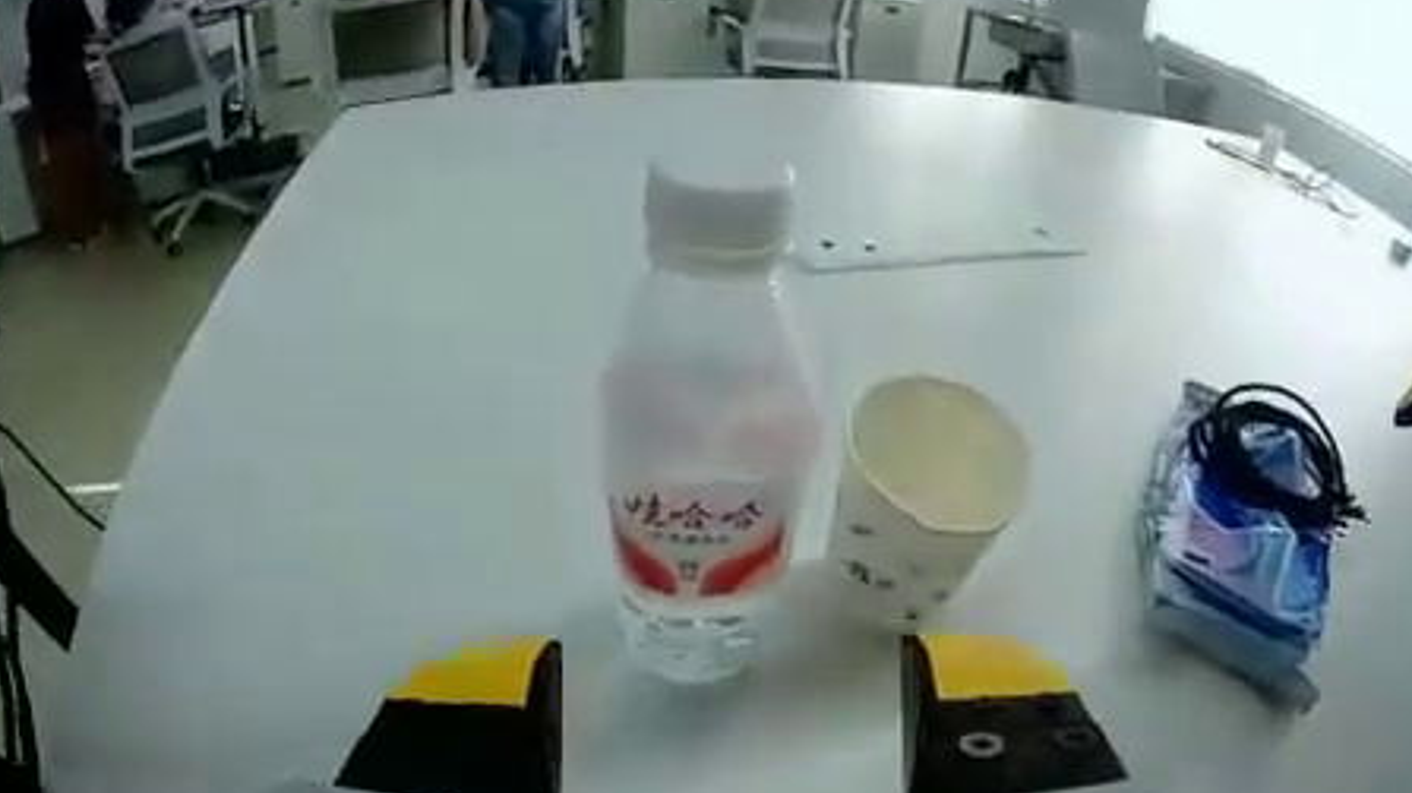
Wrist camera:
Comparing the bottle at (x=709, y=412) and the paper cup at (x=936, y=469), the smaller distance from the camera belongs to the bottle.
The bottle at (x=709, y=412) is approximately 4.9 centimetres in width.
The paper cup at (x=936, y=469) and the bottle at (x=709, y=412) are 13.3 centimetres apart.
